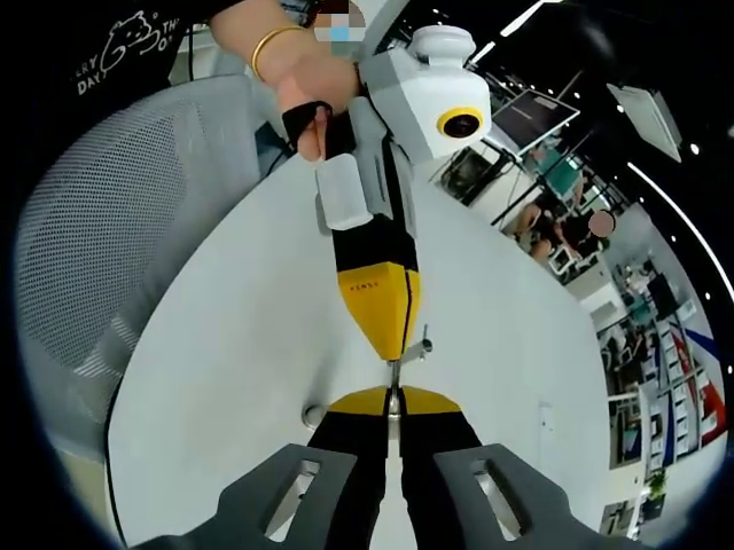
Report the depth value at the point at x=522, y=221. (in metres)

Around 1.896 metres

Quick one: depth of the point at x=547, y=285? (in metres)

Around 0.594 metres

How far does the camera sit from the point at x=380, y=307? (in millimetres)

Around 105 millimetres

